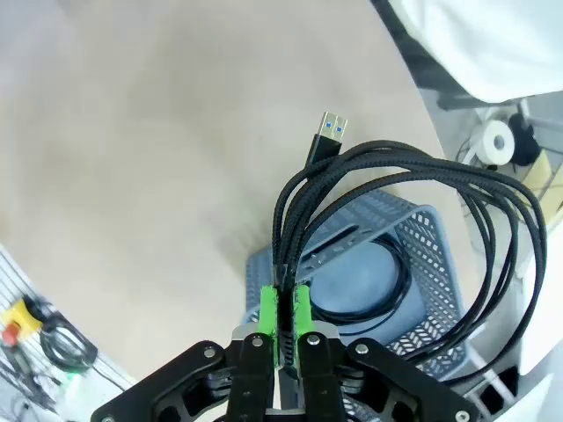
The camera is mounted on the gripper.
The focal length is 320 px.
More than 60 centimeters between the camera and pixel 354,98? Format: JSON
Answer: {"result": false}
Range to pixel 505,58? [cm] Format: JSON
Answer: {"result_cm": 25.1}
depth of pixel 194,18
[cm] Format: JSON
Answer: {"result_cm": 29.4}
